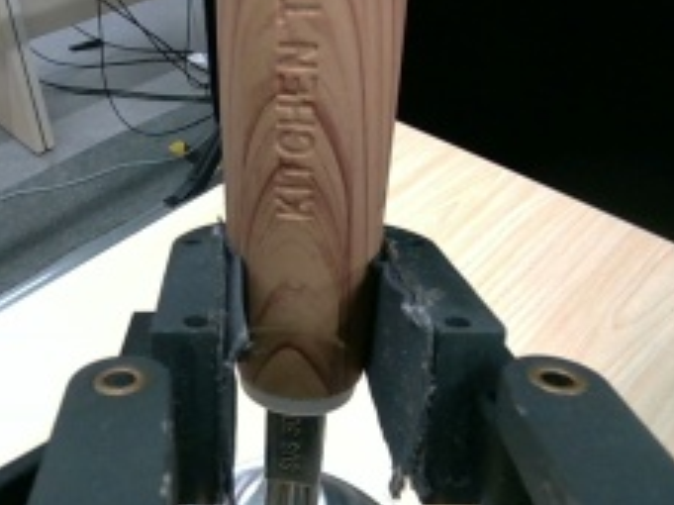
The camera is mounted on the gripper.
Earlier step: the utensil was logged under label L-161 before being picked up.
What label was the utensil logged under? Label L-161
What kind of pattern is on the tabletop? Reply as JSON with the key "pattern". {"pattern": "wood grain"}
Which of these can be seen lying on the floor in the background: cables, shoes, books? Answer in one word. Cables
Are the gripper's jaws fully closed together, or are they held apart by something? The jaws are held apart, gripping an object between them.
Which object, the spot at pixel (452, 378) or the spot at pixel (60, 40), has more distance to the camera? The spot at pixel (60, 40)
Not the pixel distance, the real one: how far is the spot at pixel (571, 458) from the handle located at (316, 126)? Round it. About 5cm
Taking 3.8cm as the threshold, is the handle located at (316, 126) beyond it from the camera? Yes
